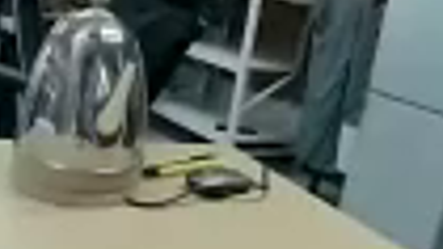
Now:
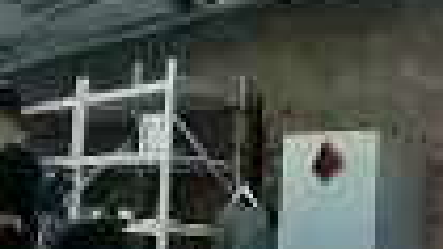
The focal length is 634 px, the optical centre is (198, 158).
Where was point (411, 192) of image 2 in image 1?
out of view
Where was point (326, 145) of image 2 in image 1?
out of view
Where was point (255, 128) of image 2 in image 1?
out of view
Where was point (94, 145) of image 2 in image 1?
out of view
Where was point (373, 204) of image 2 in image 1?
out of view
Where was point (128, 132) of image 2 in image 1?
out of view
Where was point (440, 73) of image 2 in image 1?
out of view
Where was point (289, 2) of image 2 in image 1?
out of view
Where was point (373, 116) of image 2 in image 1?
out of view
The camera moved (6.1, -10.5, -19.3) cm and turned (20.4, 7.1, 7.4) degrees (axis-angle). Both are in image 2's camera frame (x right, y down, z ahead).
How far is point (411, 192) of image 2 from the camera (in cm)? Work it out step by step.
Same point in image 1: out of view, so can't triangulate
Estimated depth ≈ 291.8 cm
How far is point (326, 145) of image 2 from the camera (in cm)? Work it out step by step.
Same point in image 1: out of view, so can't triangulate
Estimated depth ≈ 283.9 cm
